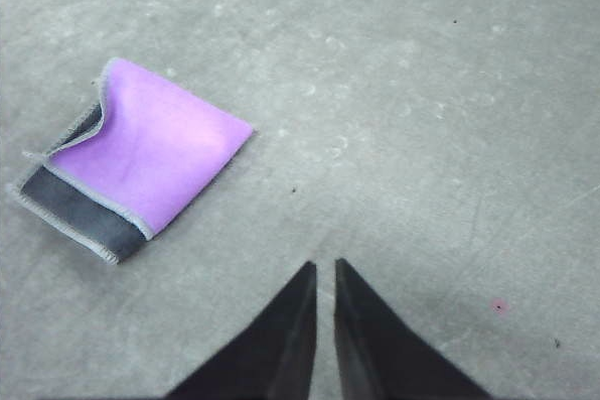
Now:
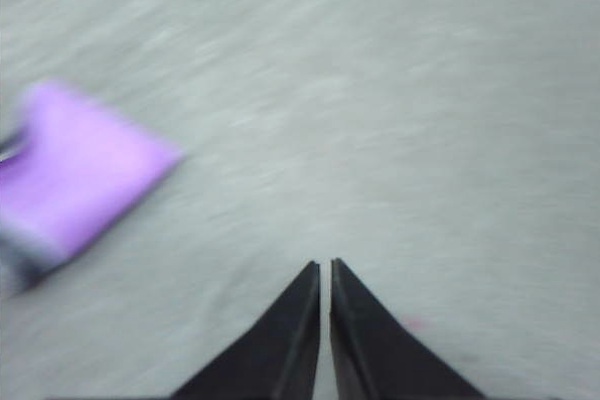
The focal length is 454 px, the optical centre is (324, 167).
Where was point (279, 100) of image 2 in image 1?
[348, 68]
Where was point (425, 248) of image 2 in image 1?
[508, 227]
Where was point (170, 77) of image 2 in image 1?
[238, 45]
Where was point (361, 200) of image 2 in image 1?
[439, 175]
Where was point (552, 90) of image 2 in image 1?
out of view
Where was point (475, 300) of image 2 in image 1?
[564, 284]
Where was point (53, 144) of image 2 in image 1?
[134, 119]
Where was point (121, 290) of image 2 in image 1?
[207, 264]
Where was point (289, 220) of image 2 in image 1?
[365, 196]
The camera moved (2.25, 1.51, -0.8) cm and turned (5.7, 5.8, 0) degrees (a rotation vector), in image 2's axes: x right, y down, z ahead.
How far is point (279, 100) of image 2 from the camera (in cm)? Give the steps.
Same point in image 1: (348, 68)
Lens distortion: small
Corrected for the turn = (348, 68) rotated by (-5.7, -5.8, 0) degrees = (302, 115)
Disparity in x = 302 − 279 = 23 px
Pixels from centre = 302 − 324 = -22 px
Depth = (focal length × move right − pixels from centre × move ahead) / disparity = (454 × 2.25 − (-22) × (-0.8)) / 23 = (1021.5 − 17.6) / 23 = 1003.9 / 23 = 43.6 cm
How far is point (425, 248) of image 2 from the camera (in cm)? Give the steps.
Same point in image 1: (508, 227)
Lens distortion: small
Corrected for the turn = (508, 227) rotated by (-5.7, -5.8, 0) degrees = (459, 271)
Disparity in x = 459 − 425 = 34 px
Pixels from centre = 459 − 324 = 135 px
Depth = (focal length × move right − pixels from centre × move ahead) / disparity = (454 × 2.25 − 135 × (-0.8)) / 34 = (1021.5 − (-108)) / 34 = 1129.5 / 34 = 33.2 cm
